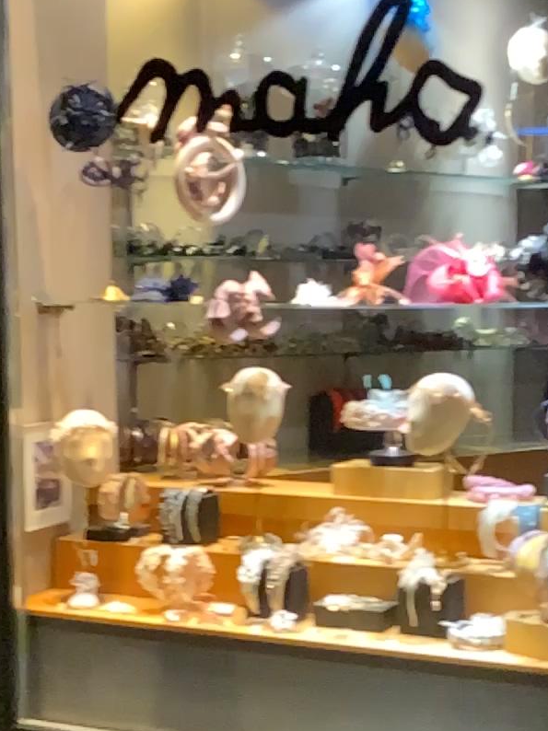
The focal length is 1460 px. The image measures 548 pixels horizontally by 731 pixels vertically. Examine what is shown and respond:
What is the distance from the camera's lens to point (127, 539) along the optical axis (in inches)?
170

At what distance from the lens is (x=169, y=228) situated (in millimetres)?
4406

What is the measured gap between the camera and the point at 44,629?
161 inches

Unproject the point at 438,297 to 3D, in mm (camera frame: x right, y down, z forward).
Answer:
(430, -175, 3812)

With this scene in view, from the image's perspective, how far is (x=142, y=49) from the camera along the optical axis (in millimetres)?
4759

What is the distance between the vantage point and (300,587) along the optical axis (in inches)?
154

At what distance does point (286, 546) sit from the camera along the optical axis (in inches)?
162

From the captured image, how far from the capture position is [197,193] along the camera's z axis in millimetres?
4078

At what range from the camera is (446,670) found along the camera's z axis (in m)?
3.56

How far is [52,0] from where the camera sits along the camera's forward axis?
433 cm
